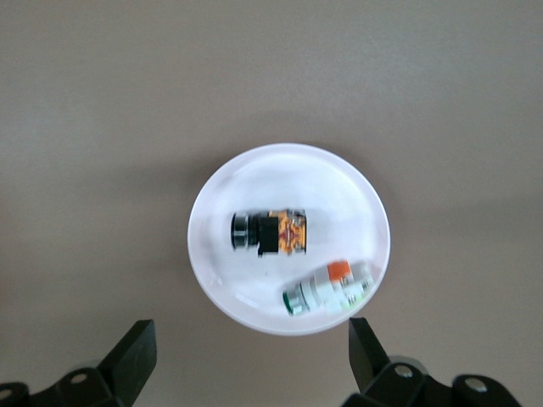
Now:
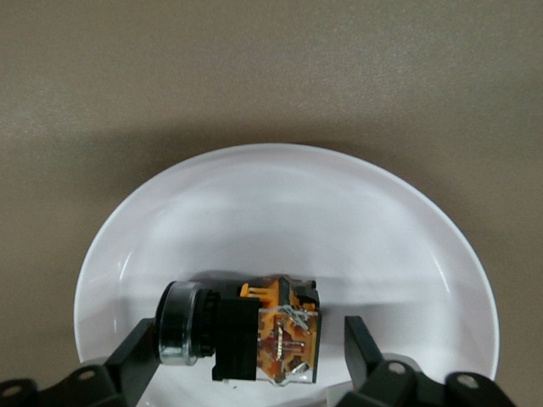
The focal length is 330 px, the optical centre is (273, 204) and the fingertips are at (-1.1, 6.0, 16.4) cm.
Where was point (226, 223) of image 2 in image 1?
[260, 183]
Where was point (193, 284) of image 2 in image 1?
[246, 213]
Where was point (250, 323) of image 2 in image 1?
[274, 226]
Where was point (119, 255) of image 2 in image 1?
[209, 202]
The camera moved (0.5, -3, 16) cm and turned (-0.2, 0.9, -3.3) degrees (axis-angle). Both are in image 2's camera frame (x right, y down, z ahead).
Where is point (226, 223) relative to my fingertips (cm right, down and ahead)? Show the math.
Match in image 1: (260, 183)
Lens distortion: small
Corrected for the turn = (260, 183) rotated by (0.2, -0.9, 3.3) degrees = (256, 181)
Shift in y = 181 − 223 = -42 px
Pixels from centre = 181 − 204 = -23 px
Depth = (focal length × move down − pixels from centre × move ahead) / shift = (330 × (-3) − (-23) × 16) / (-42) = (-990 − (-368)) / (-42) = -622 / (-42) = 14.8 cm
Right of the camera = (x − centre x) × depth / focal length = (226 − 273) × 14.8 / 330 = -2.1 cm
Down from the camera = (y − centre y) × depth / focal length = (223 − 204) × 14.8 / 330 = 0.9 cm
Offset = (right, down, depth) − fingertips = (-2.1, 0.9, 14.8) − (-1.1, 6.0, 16.4) = (-1.0, -5.1, -1.6) cm
Is that point where the fingertips would close? no
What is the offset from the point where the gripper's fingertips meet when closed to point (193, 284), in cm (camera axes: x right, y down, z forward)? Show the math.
Match in image 1: (246, 213)
Lens distortion: small
Corrected for the turn = (246, 213) rotated by (0.2, -0.9, 3.3) degrees = (240, 210)
Shift in y = 210 − 284 = -74 px
Pixels from centre = 210 − 204 = 6 px
Depth = (focal length × move down − pixels from centre × move ahead) / shift = (330 × (-3) − 6 × 16) / (-74) = (-990 − 96) / (-74) = -1086 / (-74) = 14.7 cm
Right of the camera = (x − centre x) × depth / focal length = (193 − 273) × 14.7 / 330 = -3.6 cm
Down from the camera = (y − centre y) × depth / focal length = (284 − 204) × 14.7 / 330 = 3.6 cm
Offset = (right, down, depth) − fingertips = (-3.6, 3.6, 14.7) − (-1.1, 6.0, 16.4) = (-2.5, -2.4, -1.7) cm
Is that point where the fingertips would close? no
